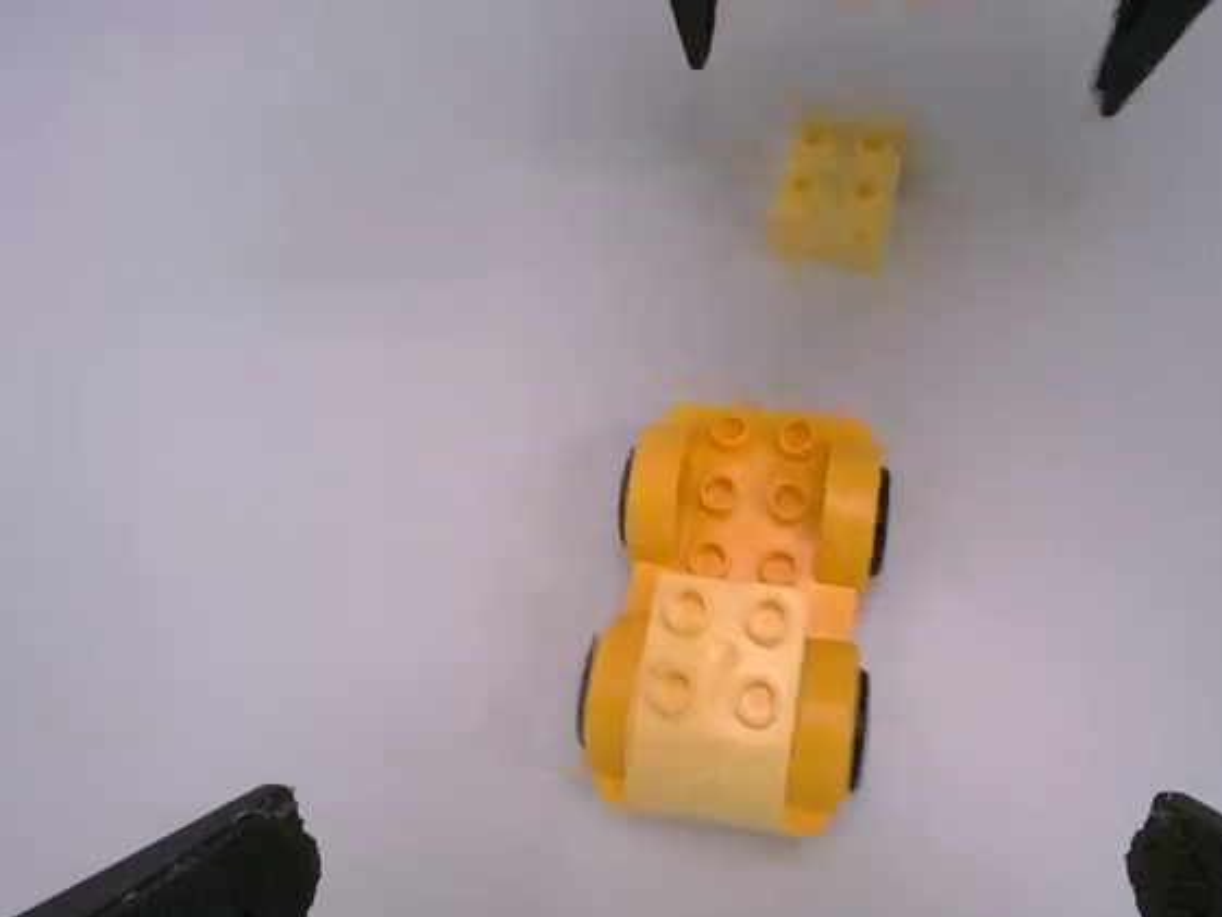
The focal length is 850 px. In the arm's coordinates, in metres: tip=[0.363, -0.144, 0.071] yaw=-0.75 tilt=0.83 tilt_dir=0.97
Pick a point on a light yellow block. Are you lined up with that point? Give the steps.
Light yellow block: at (713, 713)
Where the gripper would land if lowered vertically: (784, 845)
Error right in the image ≈ -0.011 m
Error up in the image ≈ 0.024 m
Image right, in the arm's axes = (cos(yaw), sin(yaw)) = (cos(-0.75), sin(-0.75)) = (0.732, -0.682)
Image up, in the arm's axes = (-sin(yaw), cos(yaw)) = (0.682, 0.732)
Move = error right × image right + error up × image up = -0.011 × (0.732, -0.682) + 0.024 × (0.682, 0.732) = (0.008, 0.025) m
Goal = tip + move = (0.363, -0.144) + (0.008, 0.025) = (0.371, -0.119) m
Length of the move = √(0.008² + 0.025²) = 0.026 m
Lined up (within 0.02 m)? 0.026 ≥ 0.02, so no
